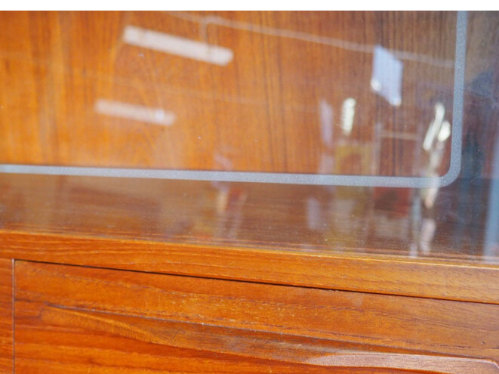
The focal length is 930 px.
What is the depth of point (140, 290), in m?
0.680
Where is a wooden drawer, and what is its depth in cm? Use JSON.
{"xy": [294, 363], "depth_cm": 64.2}
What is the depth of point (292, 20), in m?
0.863
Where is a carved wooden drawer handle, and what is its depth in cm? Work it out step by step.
Pixel: (272, 343)
Endpoints: (41, 316), (498, 373)
Span in pixels = sqrt((498 - 41)^2 + (373 - 316)^2) = 461 px
Actual span ≈ 32.1 cm
Distance from the camera = focal length * actual span / span in pixels = 930 * 32.1 / 461 = 64.8 cm
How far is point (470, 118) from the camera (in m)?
0.728
